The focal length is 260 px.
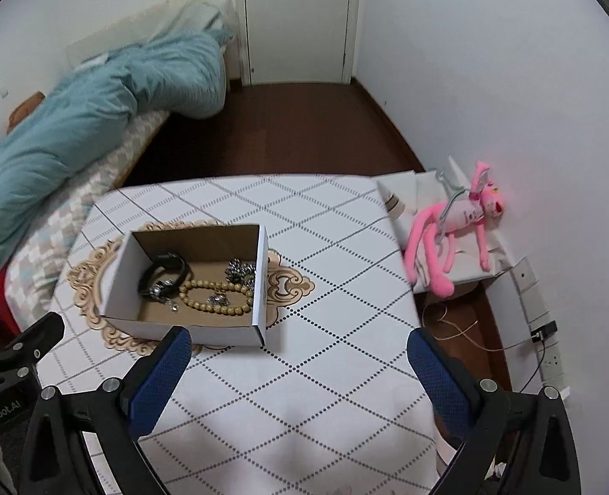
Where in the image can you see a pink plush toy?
(452, 229)

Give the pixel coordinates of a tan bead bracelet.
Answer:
[217,294]

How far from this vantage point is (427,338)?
3.67 inches

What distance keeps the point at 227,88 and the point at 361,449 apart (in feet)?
7.927

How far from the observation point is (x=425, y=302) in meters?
0.732

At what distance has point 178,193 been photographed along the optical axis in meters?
0.424

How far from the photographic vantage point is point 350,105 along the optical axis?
5.490 feet

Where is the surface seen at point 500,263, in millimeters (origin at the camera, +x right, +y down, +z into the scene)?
(600, 44, 635)

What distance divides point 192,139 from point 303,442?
5.152ft

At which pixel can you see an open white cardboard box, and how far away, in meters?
(227, 335), 0.239 meters

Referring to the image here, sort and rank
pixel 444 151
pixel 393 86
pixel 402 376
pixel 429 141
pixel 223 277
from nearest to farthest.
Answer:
pixel 402 376 < pixel 223 277 < pixel 444 151 < pixel 429 141 < pixel 393 86

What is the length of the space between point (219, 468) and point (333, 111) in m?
1.849

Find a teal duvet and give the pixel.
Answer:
(68, 127)

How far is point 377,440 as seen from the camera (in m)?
0.215

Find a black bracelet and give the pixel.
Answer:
(164,270)

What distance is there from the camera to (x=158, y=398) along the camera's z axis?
7.0 centimetres

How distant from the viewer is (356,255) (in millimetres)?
357

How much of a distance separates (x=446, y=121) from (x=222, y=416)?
1.127 meters

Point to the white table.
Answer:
(344,288)

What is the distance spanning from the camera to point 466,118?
2.332ft

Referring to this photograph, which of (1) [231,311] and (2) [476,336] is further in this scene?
(2) [476,336]

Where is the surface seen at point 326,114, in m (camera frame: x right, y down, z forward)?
(0.150, -0.883, 1.564)

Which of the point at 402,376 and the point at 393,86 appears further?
the point at 393,86
